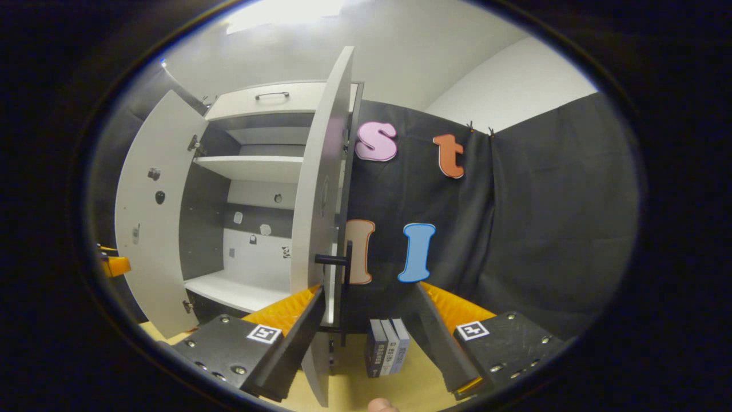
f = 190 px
3D dist the spot at <368, 341> to the spot at <434, 113> - 223 cm
excess range of the spot at <434, 113> relative to the spot at <468, 108> - 54 cm
camera range to the spot at <277, 182> - 64 cm
